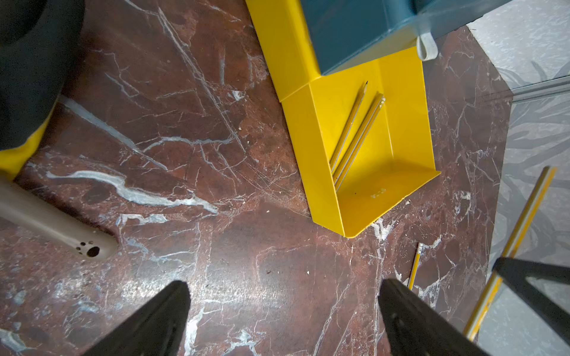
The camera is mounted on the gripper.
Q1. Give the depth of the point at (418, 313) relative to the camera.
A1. That's 69 mm.

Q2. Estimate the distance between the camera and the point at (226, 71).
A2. I'd estimate 206 mm.

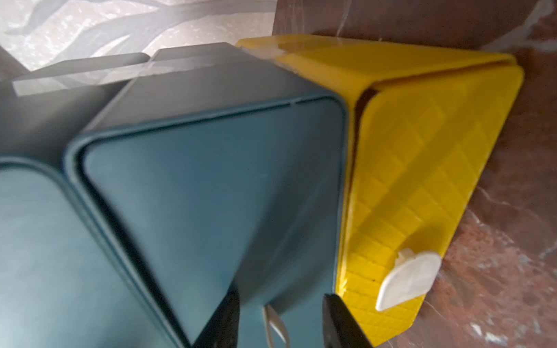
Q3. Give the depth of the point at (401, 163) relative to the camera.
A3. That's 85 mm.

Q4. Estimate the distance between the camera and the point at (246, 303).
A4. I'd estimate 98 mm.

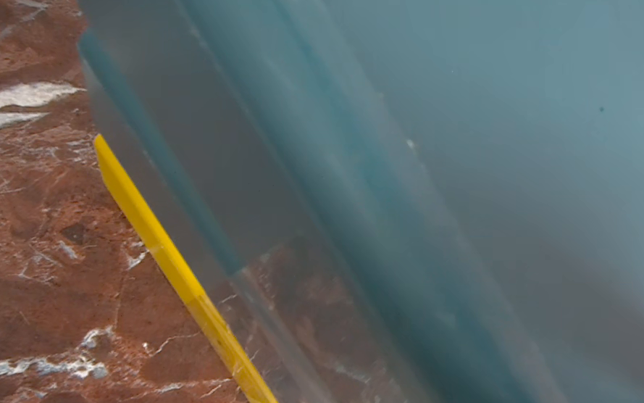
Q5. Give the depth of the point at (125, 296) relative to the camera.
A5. That's 273 mm.

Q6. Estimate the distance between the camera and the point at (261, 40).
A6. I'd estimate 69 mm.

